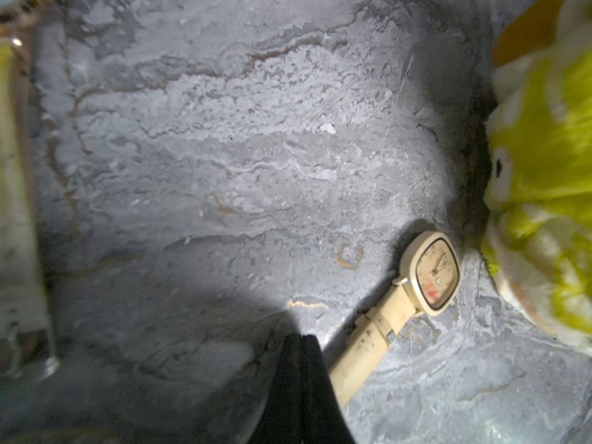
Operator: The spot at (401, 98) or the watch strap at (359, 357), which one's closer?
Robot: Should be the watch strap at (359, 357).
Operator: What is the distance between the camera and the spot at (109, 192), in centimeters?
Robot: Estimated at 8 cm.
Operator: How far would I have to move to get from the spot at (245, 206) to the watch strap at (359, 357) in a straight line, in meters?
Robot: About 0.08 m.
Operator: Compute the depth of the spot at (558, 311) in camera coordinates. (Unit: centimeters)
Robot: About 9 cm.
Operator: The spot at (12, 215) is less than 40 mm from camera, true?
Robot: No
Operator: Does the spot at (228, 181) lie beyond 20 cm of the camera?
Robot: No
